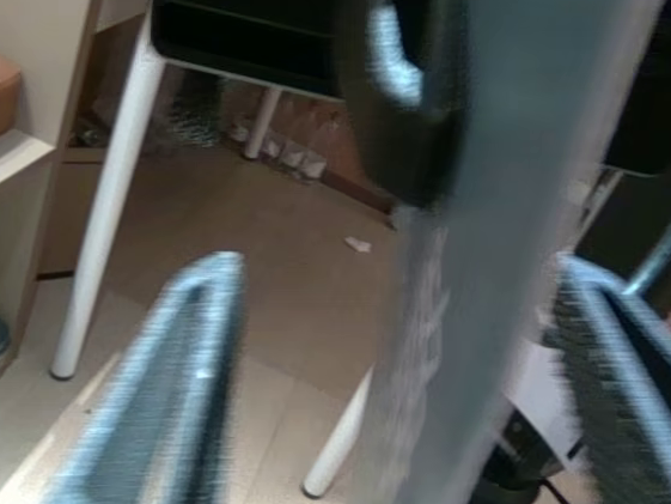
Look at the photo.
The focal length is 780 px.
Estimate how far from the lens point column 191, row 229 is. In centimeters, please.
176.2
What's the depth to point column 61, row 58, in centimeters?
99.3
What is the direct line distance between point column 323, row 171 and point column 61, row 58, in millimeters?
1154
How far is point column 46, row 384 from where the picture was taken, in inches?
49.9
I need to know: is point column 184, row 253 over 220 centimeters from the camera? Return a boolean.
False
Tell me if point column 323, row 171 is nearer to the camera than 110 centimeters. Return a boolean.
False
